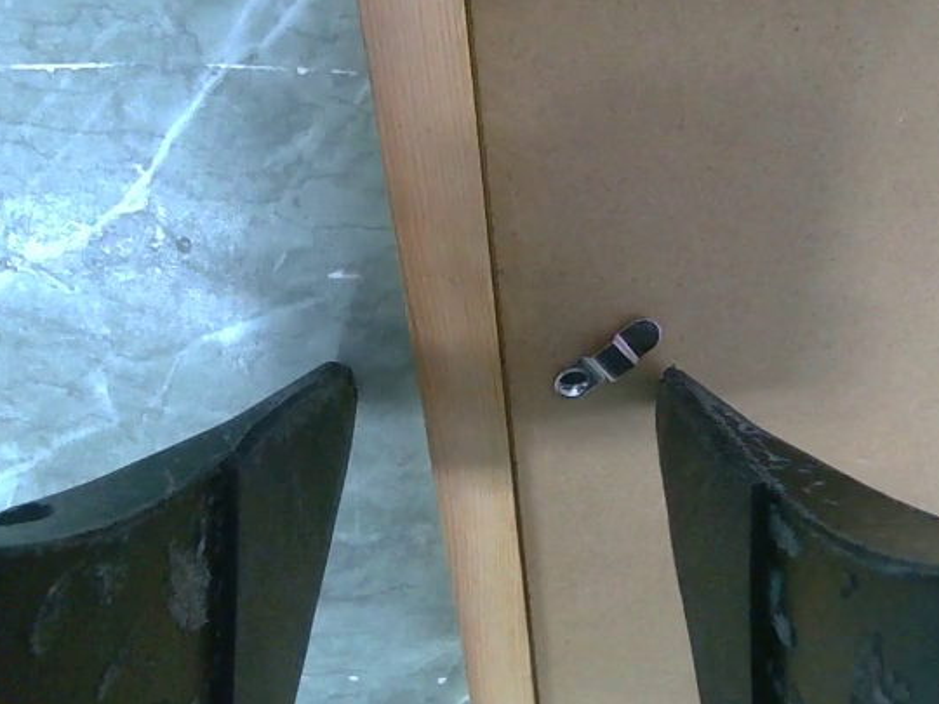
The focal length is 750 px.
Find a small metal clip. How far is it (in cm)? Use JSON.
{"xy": [607, 365], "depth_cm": 14.8}
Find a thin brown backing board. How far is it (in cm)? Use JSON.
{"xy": [889, 159], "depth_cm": 13.6}
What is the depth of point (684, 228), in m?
0.14
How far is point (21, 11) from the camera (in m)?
0.12
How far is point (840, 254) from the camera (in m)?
0.14
